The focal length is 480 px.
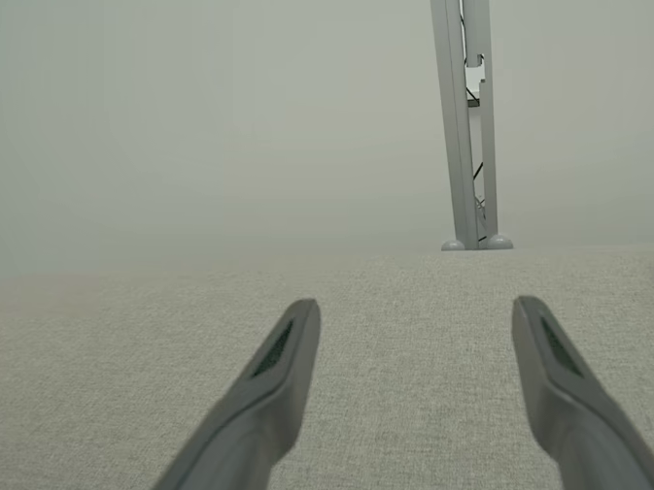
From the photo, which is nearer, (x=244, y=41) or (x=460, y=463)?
(x=460, y=463)

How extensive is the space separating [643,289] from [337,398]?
230mm

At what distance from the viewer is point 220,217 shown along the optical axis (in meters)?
0.850

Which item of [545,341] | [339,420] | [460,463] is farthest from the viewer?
[339,420]

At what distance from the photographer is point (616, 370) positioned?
0.243 m

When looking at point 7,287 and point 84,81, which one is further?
point 84,81

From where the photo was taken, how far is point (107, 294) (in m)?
0.507

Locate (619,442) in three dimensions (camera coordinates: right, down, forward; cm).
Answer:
(4.4, 3.0, 6.4)

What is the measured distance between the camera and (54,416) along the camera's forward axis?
12.86 inches

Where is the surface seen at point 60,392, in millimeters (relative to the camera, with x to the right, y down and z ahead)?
(-178, 101, 350)

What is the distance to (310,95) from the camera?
707 mm

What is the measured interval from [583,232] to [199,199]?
2.022ft

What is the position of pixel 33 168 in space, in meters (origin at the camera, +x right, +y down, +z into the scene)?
(-0.499, -0.130, 0.921)

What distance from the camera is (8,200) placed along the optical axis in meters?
0.977

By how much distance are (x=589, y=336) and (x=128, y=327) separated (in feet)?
1.164

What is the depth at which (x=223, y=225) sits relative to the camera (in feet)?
2.810

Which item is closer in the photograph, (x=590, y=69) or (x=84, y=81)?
(x=590, y=69)

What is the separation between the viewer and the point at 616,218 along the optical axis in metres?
0.640

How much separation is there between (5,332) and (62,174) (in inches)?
19.88

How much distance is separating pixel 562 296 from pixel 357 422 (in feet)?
0.584

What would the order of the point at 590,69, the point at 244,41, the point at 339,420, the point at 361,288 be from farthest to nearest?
the point at 244,41 → the point at 590,69 → the point at 361,288 → the point at 339,420

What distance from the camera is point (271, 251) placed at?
33.48 inches

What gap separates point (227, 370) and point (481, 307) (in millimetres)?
178
